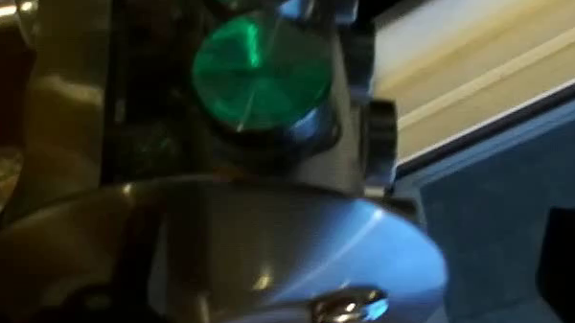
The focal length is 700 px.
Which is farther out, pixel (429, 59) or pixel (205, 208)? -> pixel (429, 59)
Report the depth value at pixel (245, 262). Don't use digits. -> one hundred sixty millimetres
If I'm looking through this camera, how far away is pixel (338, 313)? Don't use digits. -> one hundred seventy-nine millimetres
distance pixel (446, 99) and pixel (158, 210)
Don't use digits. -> four hundred fifty-eight millimetres
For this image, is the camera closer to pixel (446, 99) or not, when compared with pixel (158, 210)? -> no
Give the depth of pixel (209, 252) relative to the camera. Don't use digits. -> one hundred fifty-seven millimetres
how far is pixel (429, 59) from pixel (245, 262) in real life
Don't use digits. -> four hundred fifty-one millimetres
